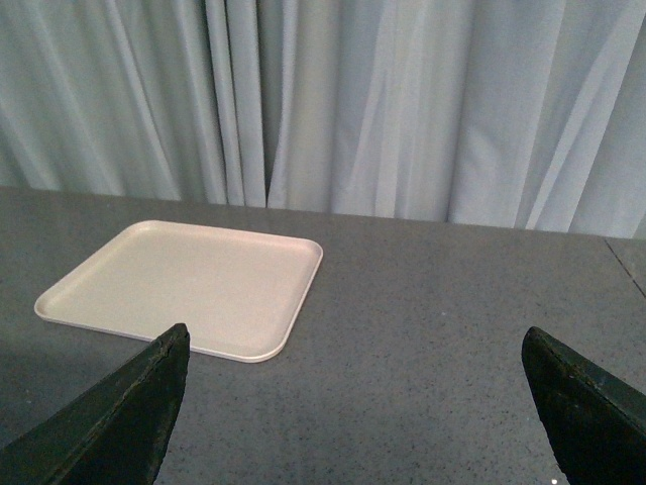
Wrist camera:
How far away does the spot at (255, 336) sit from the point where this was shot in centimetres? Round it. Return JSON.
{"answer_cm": 43}

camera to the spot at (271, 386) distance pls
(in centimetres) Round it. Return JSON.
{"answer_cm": 38}

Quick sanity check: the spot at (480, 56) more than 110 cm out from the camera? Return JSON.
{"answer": false}

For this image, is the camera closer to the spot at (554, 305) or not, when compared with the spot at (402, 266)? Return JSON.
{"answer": true}

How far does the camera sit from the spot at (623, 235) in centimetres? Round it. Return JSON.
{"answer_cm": 57}

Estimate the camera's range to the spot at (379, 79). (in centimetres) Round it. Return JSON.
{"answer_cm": 51}

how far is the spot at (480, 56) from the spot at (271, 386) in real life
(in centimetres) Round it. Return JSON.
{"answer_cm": 45}

